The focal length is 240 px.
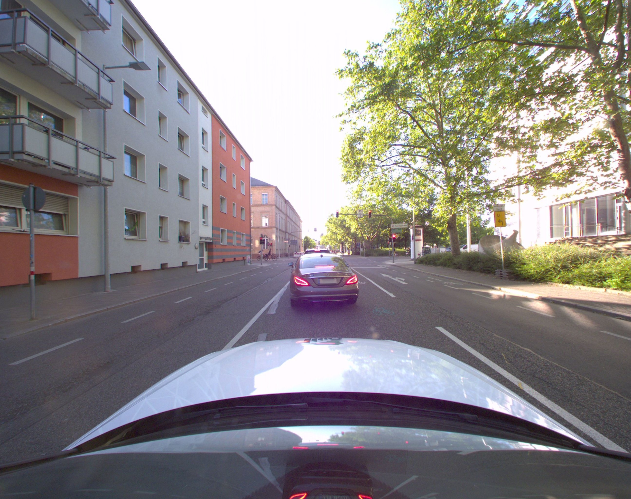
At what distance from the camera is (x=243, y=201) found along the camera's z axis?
25373mm

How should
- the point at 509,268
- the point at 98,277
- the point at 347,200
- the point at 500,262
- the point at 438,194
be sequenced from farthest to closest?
1. the point at 347,200
2. the point at 438,194
3. the point at 500,262
4. the point at 509,268
5. the point at 98,277

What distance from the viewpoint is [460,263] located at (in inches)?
597

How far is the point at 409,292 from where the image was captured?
8.33m

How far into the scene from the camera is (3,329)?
5.03m

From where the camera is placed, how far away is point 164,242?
12.7 m

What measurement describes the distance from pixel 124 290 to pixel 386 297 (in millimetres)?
10061

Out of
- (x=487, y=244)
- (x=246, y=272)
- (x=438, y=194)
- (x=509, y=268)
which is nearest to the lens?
(x=509, y=268)

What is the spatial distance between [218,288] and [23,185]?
6.44 m

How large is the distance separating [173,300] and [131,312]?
1.59m

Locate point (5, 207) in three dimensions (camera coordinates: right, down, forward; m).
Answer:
(-9.00, -1.15, 6.77)

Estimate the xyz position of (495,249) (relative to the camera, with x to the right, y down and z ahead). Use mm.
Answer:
(9977, 94, 13418)

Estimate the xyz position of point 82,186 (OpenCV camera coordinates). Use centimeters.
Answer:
(-845, -216, 841)

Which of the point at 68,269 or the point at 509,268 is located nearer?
the point at 68,269

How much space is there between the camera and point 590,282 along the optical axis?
7.83m

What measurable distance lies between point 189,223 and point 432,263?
18150 millimetres

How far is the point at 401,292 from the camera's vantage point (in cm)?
836

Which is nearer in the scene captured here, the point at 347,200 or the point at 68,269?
the point at 68,269

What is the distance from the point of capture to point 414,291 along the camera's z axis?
8.70m

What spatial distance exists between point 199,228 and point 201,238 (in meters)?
0.65

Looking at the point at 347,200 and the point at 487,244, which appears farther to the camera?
the point at 347,200

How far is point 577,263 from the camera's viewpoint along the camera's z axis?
8515 mm

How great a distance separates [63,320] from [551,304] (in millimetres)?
12624
